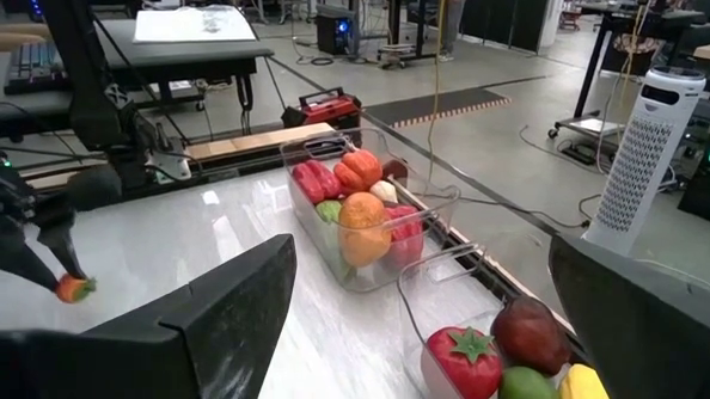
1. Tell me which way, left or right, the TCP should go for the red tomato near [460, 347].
Right.
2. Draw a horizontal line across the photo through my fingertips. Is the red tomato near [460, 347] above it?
No.
